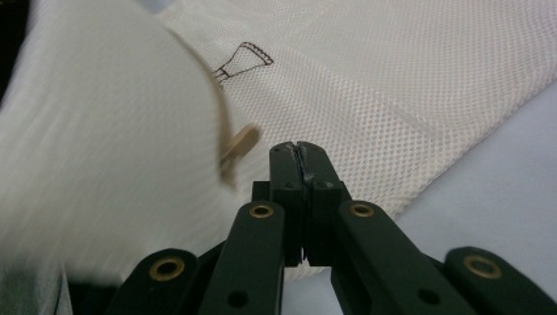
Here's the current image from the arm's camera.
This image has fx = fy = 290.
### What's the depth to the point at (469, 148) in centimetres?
18.6 cm

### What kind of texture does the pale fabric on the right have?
It has a fine mesh texture with many tiny holes.

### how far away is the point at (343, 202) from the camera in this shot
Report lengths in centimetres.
7.8 cm

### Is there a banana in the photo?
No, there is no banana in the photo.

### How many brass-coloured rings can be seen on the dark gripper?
There are four brass-coloured rings on the gripper.

